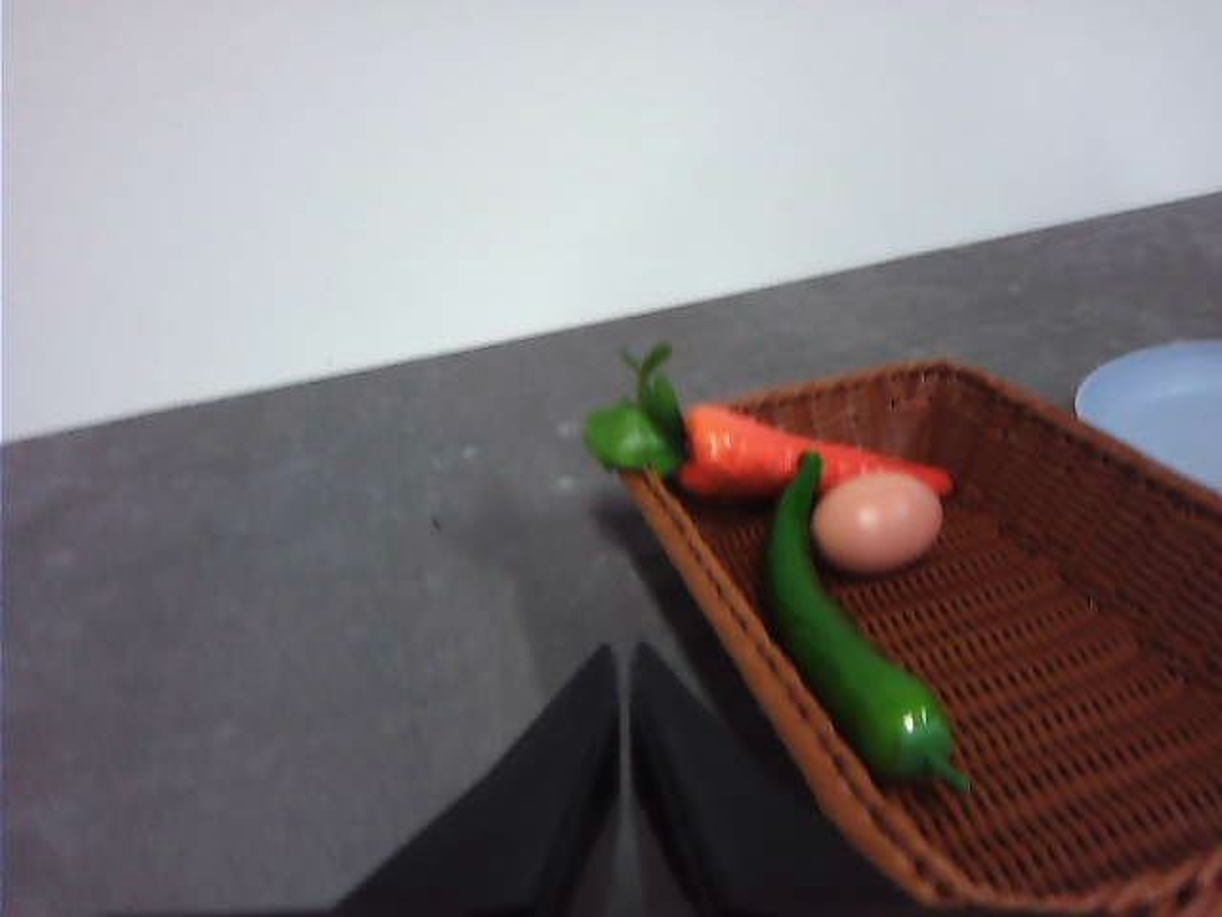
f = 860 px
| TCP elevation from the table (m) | 0.174 |
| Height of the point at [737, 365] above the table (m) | 0.000 |
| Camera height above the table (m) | 0.258 |
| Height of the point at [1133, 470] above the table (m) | 0.064 |
